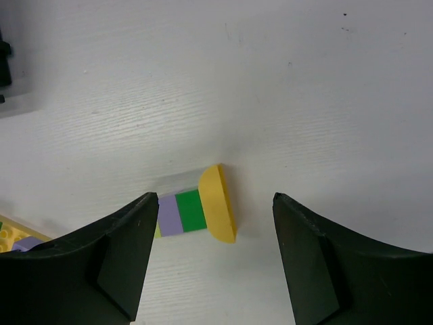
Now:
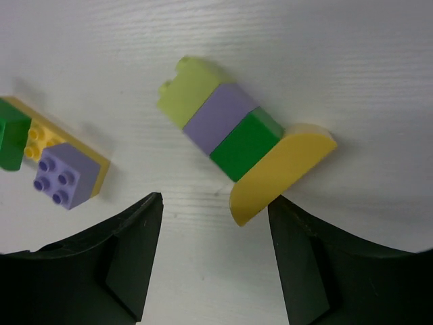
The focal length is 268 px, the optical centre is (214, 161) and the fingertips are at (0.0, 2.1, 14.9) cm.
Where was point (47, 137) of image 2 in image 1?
[14, 235]
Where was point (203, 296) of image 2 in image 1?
out of view
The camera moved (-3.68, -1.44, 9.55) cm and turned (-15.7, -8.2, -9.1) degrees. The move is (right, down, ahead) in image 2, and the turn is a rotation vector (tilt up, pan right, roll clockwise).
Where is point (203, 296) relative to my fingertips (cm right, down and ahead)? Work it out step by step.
In image 1: out of view, so can't triangulate
Estimated depth ≈ 19.9 cm
Right of the camera = (x - centre x) × depth / focal length = (203 - 214) × 19.9 / 268 = -0.8 cm
Down from the camera = (y - centre y) × depth / focal length = (296 - 161) × 19.9 / 268 = 10.0 cm
Offset = (right, down, depth) - fingertips = (-0.8, 10.0, 19.9) - (0.0, 2.1, 14.9) = (-0.8, 7.9, 5.0) cm
Is that point where the fingertips would close? no
